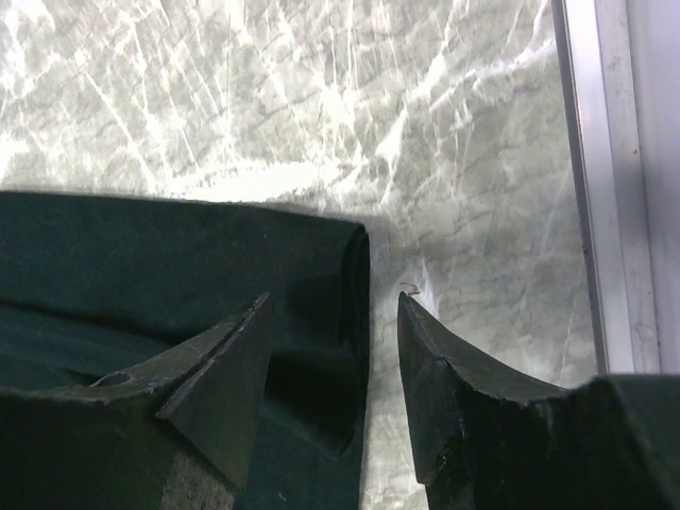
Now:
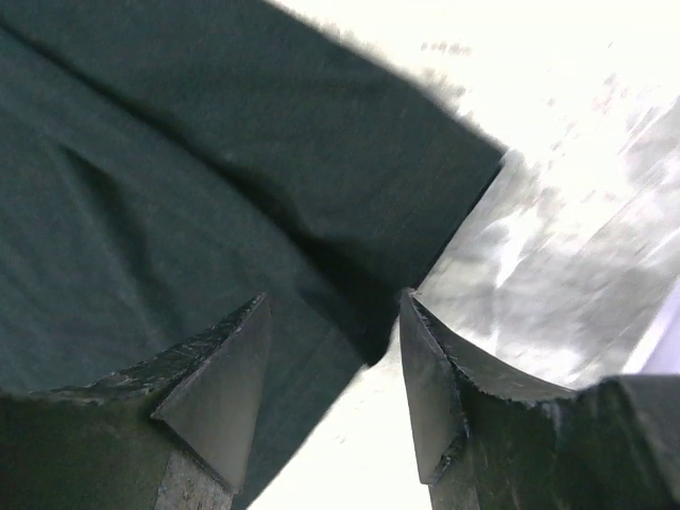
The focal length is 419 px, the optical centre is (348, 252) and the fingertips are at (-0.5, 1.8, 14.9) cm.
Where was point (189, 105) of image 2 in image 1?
[132, 298]
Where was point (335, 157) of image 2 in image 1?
[240, 290]
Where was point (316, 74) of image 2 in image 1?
[197, 239]
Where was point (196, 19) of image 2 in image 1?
[107, 239]
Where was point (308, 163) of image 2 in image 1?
[225, 303]
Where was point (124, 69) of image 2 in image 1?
[79, 294]
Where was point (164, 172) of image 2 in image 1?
[130, 357]
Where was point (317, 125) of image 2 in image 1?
[218, 272]
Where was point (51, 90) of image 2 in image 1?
[37, 332]
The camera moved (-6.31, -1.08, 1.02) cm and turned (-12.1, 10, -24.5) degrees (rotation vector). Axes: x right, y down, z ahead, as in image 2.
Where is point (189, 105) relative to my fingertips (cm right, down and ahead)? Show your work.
Same point in image 1: (132, 298)
Lens distortion: small
Without the rotation = (132, 298) rotated by (12.1, -10, 24.5) degrees = (45, 87)
Disparity in x = 45 - 189 = -144 px
Pixels from centre = 45 - 348 = -303 px
Depth = (focal length × move right - pixels from centre × move ahead) / disparity = (419 × (-6.31) - (-303) × 1.02) / (-144) = (-2643.89 - (-309.06)) / (-144) = -2334.83 / (-144) = 16.2 cm
Right of the camera = (x - centre x) × depth / focal length = (189 - 348) × 16.2 / 419 = -6.1 cm
Down from the camera = (y - centre y) × depth / focal length = (105 - 252) × 16.2 / 419 = -5.7 cm
Offset = (right, down, depth) - fingertips = (-6.1, -5.7, 16.2) - (-0.5, 1.8, 14.9) = (-5.6, -7.5, 1.3) cm
Between the fingers? no
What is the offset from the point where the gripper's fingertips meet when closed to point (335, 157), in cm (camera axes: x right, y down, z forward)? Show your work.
Same point in image 1: (240, 290)
Lens distortion: small
Without the rotation = (240, 290) rotated by (12.1, -10, 24.5) degrees = (170, 135)
Disparity in x = 170 - 335 = -165 px
Pixels from centre = 170 - 348 = -178 px
Depth = (focal length × move right - pixels from centre × move ahead) / disparity = (419 × (-6.31) - (-178) × 1.02) / (-165) = (-2643.89 - (-181.56)) / (-165) = -2462.33 / (-165) = 14.9 cm
Right of the camera = (x - centre x) × depth / focal length = (335 - 348) × 14.9 / 419 = -0.5 cm
Down from the camera = (y - centre y) × depth / focal length = (157 - 252) × 14.9 / 419 = -3.4 cm
Offset = (right, down, depth) - fingertips = (-0.5, -3.4, 14.9) - (-0.5, 1.8, 14.9) = (0.0, -5.2, 0.0) cm
Between the fingers? no
